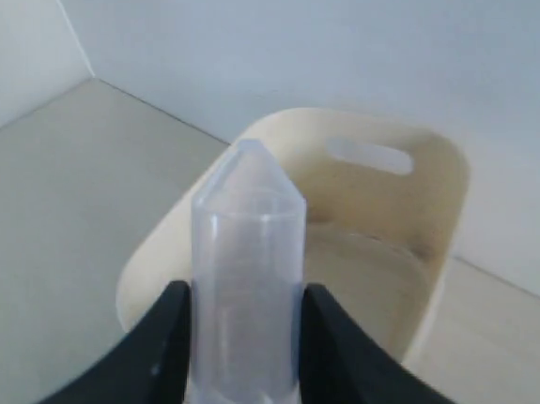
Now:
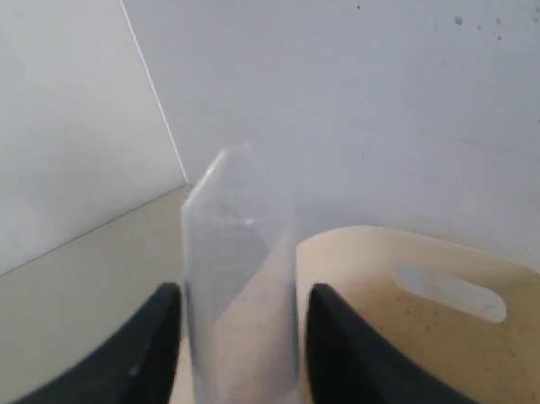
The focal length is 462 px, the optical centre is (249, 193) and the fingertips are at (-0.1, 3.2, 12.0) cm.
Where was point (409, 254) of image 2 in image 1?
[342, 129]
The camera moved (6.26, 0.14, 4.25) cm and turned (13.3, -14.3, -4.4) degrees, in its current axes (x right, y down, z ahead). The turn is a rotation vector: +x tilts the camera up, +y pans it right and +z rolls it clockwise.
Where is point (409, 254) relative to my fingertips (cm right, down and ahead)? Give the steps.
Same point in image 1: (342, 129)
Lens distortion: small
Corrected for the turn = (342, 129) rotated by (-13.3, 14.3, 4.4) degrees = (472, 249)
Parallax in x = 472 − 409 = 63 px
Pixels from centre = 472 − 249 = 223 px
Depth = (focal length × move right − pixels from centre × move ahead) / parallax = (462 × 6.26 − 223 × 4.25) / 63 = (2892.12 − 947.75) / 63 = 1944.37 / 63 = 30.9 cm
Right of the camera = (x − centre x) × depth / focal length = (409 − 249) × 30.9 / 462 = 10.7 cm
Down from the camera = (y − centre y) × depth / focal length = (254 − 193) × 30.9 / 462 = 4.1 cm
From the fingertips = (right, down, depth) − fingertips = (10.7, 4.1, 30.9) − (-0.1, 3.2, 12.0) = (10.8, 0.9, 18.9) cm
Between the fingers? no
